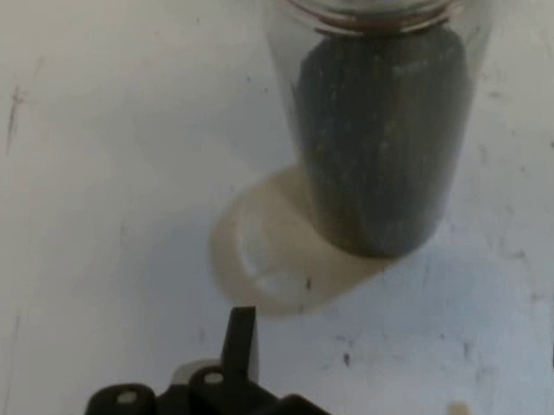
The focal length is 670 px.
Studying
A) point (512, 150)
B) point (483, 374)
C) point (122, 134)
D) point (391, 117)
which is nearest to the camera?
point (391, 117)

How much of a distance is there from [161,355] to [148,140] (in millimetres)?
111

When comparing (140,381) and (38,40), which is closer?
(140,381)

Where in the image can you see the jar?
(380,100)

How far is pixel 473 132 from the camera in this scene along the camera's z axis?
0.32m

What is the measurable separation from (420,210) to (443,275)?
1.63 inches

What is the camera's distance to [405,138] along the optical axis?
211 millimetres

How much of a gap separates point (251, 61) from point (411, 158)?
15.4 centimetres

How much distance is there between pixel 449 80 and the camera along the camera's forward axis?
0.19 meters

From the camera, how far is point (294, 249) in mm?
308

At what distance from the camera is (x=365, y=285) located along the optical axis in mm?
296

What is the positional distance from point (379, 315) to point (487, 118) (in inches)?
4.30

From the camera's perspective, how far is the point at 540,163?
1.006 ft

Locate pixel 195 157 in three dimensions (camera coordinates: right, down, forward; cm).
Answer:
(-4.1, -2.5, 33.6)

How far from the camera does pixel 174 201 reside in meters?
0.33

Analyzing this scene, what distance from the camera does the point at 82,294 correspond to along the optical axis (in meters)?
0.32

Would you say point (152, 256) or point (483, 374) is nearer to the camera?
point (483, 374)

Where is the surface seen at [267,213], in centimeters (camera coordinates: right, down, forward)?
(-0.5, 0.3, 31.8)
